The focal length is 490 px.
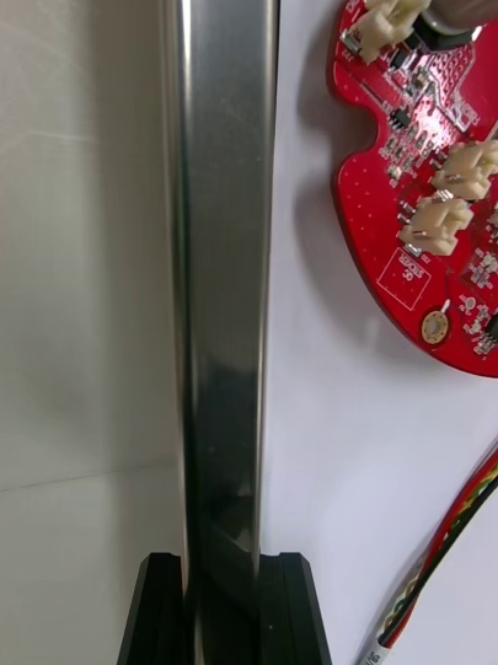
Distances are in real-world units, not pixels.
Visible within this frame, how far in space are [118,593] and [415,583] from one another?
0.10 meters

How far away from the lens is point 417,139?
10.1 centimetres

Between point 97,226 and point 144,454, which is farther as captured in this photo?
point 144,454

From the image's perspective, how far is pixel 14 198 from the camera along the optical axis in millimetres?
83

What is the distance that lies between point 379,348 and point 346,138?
0.167ft

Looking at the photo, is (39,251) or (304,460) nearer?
(39,251)

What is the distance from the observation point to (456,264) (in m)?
0.11

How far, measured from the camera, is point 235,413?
0.07 m

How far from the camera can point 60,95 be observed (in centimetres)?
8.0

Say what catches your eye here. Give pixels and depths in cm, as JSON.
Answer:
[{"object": "circuit board", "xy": [459, 172], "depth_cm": 10.3}]

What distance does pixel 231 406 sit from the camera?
7.4 centimetres

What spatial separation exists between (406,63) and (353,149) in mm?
18

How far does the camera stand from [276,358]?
114 mm

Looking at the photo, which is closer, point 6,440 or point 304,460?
point 6,440

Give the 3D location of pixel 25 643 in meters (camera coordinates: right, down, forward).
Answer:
(-0.057, 0.080, 0.121)

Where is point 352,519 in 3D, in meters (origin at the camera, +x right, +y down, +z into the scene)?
(0.029, 0.053, 0.140)

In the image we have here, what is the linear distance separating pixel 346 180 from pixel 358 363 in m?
0.05

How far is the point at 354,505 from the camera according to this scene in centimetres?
13.8
